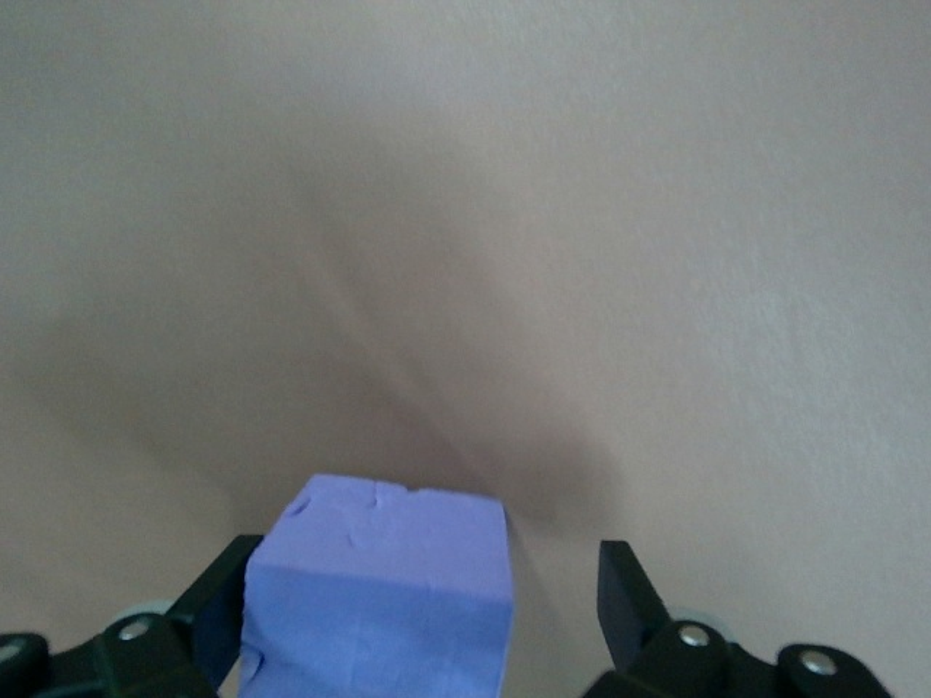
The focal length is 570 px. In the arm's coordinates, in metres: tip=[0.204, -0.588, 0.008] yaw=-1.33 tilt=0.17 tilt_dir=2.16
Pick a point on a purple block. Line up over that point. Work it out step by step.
Purple block: at (380, 595)
Going straight down, the gripper lands at: (434, 568)
Offset right in the picture: about -0.002 m
Offset up in the picture: about 0.016 m (measured in the arm's xy plane; from this camera angle, the point appears below the landing spot)
Picture right, in the arm's axes = (cos(yaw), sin(yaw)) = (cos(-1.33), sin(-1.33)) = (0.238, -0.971)
Picture up, in the arm's axes = (-sin(yaw), cos(yaw)) = (0.971, 0.238)
Move = offset right * picture right + offset up * picture up = -0.002 * (0.238, -0.971) + 0.016 * (0.971, 0.238) = (0.015, 0.006) m
Goal = tip + move = (0.204, -0.588) + (0.015, 0.006) = (0.219, -0.582) m
Length of the move = sqrt(0.015^2 + 0.006^2) = 0.016 m
Lined up before the move (within 0.02 m)? 0.016 < 0.02, so yes
